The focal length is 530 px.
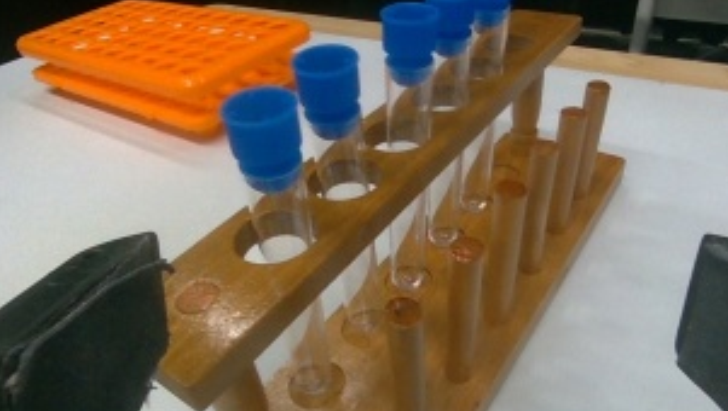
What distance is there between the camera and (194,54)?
1.257ft

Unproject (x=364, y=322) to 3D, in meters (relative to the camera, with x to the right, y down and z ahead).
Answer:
(0.000, 0.046, 0.203)

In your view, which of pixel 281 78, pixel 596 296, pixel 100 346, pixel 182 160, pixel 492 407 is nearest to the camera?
pixel 100 346

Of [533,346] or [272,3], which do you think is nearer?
[533,346]

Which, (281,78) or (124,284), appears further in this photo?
(281,78)

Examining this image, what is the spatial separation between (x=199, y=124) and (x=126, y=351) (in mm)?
302

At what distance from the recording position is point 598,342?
20.0 centimetres

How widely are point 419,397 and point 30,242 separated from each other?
25.5cm

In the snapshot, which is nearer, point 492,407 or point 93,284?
point 93,284

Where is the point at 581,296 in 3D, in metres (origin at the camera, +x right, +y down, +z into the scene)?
(0.092, 0.038, 0.220)

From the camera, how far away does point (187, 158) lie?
35.4cm

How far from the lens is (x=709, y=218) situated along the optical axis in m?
0.251

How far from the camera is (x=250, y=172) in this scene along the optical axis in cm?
11.6

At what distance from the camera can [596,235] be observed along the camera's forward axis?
0.250 metres

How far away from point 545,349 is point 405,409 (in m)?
0.079

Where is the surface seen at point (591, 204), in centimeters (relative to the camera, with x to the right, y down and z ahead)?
(10.7, -0.1, 24.7)

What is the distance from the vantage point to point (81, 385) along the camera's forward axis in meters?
0.062

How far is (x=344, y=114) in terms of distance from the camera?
130mm

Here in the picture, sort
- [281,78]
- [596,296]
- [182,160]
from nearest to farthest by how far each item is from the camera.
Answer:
[596,296], [182,160], [281,78]

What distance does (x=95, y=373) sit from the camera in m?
0.065

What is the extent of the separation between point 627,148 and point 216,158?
0.841 feet

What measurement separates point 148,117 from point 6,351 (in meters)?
0.354

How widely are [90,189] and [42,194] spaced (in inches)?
1.30
